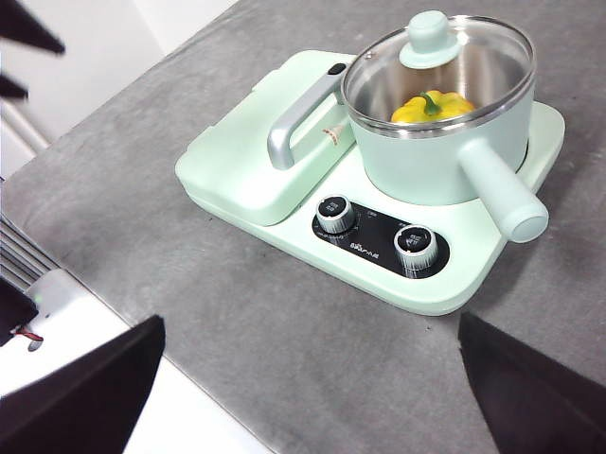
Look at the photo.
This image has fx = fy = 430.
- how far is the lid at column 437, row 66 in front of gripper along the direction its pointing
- Approximately 10.9 in
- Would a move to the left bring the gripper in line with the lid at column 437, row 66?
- No
